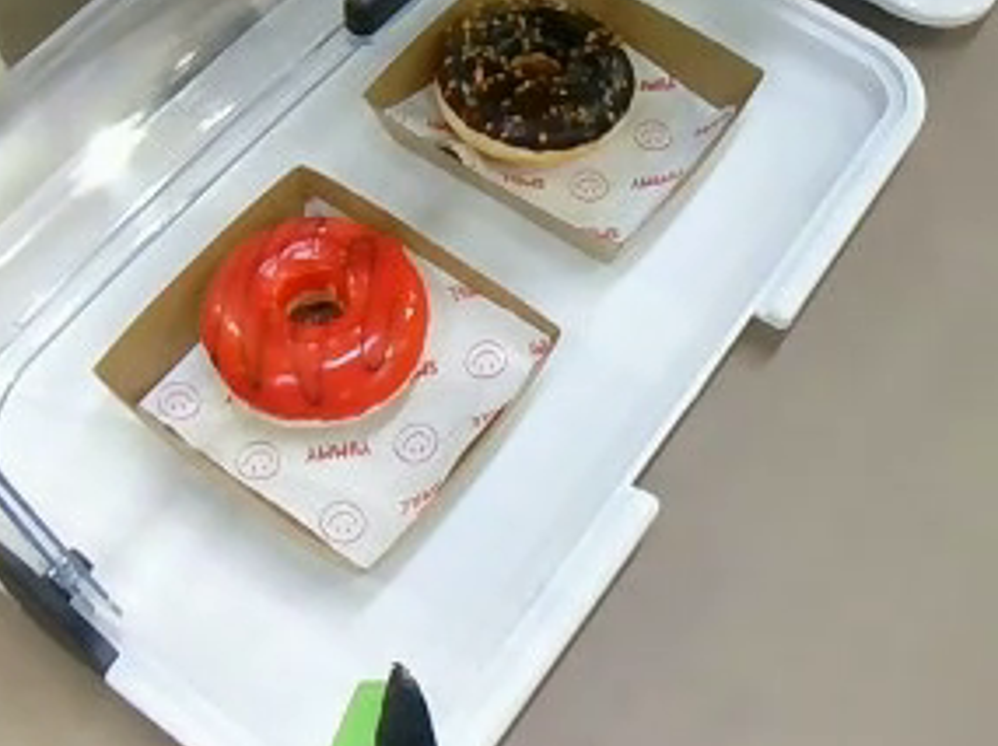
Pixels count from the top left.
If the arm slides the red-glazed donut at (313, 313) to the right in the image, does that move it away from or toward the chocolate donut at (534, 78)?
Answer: toward
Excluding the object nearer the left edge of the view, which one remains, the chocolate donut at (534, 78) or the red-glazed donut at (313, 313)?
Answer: the chocolate donut
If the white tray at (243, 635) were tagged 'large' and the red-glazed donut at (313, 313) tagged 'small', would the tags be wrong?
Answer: no
